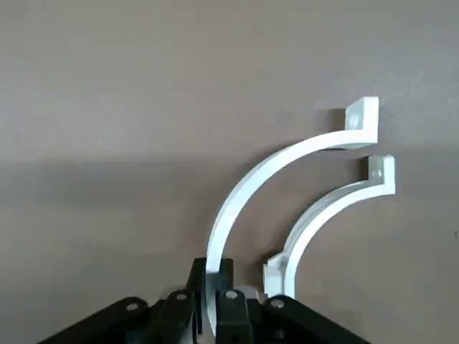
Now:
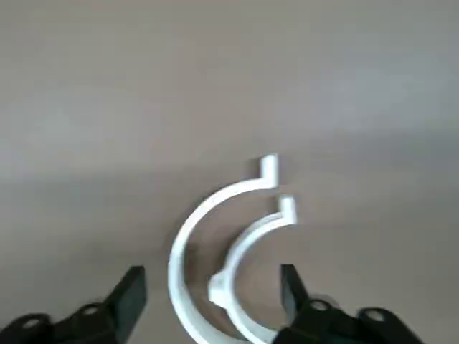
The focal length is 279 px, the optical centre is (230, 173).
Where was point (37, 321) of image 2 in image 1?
on the gripper
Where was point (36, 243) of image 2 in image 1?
[34, 188]
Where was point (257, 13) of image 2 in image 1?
out of view
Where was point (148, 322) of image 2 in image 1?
hidden
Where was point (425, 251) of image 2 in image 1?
out of view
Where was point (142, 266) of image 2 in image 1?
on the gripper
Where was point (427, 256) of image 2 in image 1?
out of view
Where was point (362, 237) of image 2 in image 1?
out of view
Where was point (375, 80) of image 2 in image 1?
out of view
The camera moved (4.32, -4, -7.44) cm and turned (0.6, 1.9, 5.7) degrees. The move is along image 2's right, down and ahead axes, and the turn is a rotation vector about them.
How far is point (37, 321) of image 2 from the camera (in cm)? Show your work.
In image 1: it moves with the camera, so can't triangulate
Estimated depth ≈ 9.6 cm
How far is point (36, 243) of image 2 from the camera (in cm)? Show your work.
In image 1: (34, 188)
Lens distortion: small
With the camera's turn undone = (34, 188) rotated by (-0.6, -1.9, -5.7) degrees = (22, 212)
Disparity in y = 212 - 243 = -31 px
Pixels from centre = 212 - 173 = 39 px
Depth = (focal length * move down - pixels from centre * move ahead) / disparity = (279 * (-4) - 39 * (-7.44)) / (-31) = (-1116 - (-290.16)) / (-31) = -825.84 / (-31) = 26.6 cm
